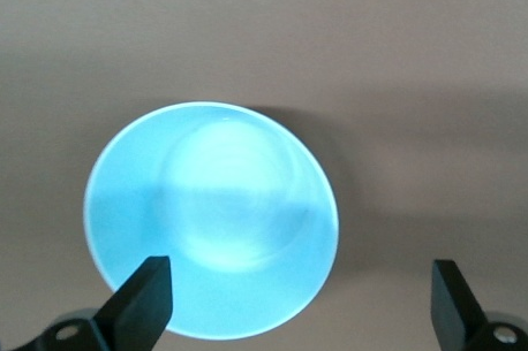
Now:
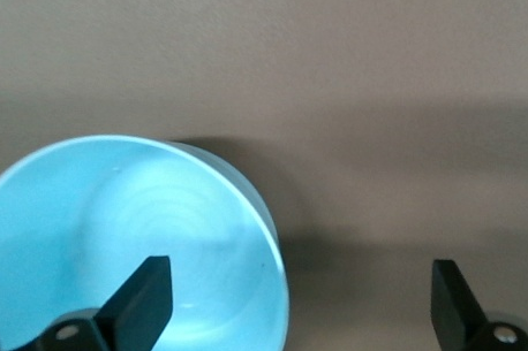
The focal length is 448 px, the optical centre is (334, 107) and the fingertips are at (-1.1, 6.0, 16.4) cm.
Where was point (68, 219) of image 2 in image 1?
[154, 170]
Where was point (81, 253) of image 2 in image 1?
[162, 197]
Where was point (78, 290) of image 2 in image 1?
[159, 227]
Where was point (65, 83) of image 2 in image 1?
[154, 55]
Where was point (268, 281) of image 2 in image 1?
[311, 224]
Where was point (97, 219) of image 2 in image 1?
[176, 169]
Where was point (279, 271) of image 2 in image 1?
[321, 217]
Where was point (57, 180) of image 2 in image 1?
[149, 138]
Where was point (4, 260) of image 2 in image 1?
[108, 205]
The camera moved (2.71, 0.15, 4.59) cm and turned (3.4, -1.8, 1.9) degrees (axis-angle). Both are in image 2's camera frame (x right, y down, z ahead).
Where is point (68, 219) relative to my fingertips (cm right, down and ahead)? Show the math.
Match in image 1: (154, 170)
Lens distortion: small
Corrected for the turn = (154, 170) rotated by (-3.4, 1.8, -1.9) degrees = (171, 202)
Parallax in x = 171 - 68 = 103 px
Pixels from centre = 171 - 334 = -163 px
Depth = (focal length × move right - pixels from centre × move ahead) / parallax = (448 × 2.71 - (-163) × 4.59) / 103 = (1214.08 - (-748.17)) / 103 = 1962.25 / 103 = 19.1 cm
Right of the camera = (x - centre x) × depth / focal length = (68 - 334) × 19.1 / 448 = -11.3 cm
Down from the camera = (y - centre y) × depth / focal length = (219 - 107) × 19.1 / 448 = 4.8 cm
From the fingertips = (right, down, depth) - fingertips = (-11.3, 4.8, 19.1) - (-1.1, 6.0, 16.4) = (-10.2, -1.2, 2.7) cm
If I closed now, would that point be between the fingertips? no
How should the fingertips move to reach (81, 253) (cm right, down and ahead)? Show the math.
Match in image 1: (162, 197)
Lens distortion: small
Corrected for the turn = (162, 197) rotated by (-3.4, 1.8, -1.9) degrees = (179, 229)
Parallax in x = 179 - 81 = 98 px
Pixels from centre = 179 - 334 = -155 px
Depth = (focal length × move right - pixels from centre × move ahead) / parallax = (448 × 2.71 - (-155) × 4.59) / 98 = (1214.08 - (-711.45)) / 98 = 1925.53 / 98 = 19.6 cm
Right of the camera ≈ -11.2 cm
Down from the camera ≈ 6.5 cm
From the fingertips = (right, down, depth) - fingertips = (-11.2, 6.5, 19.6) - (-1.1, 6.0, 16.4) = (-10.1, 0.5, 3.2) cm
If I closed now, would that point be between the fingertips? no
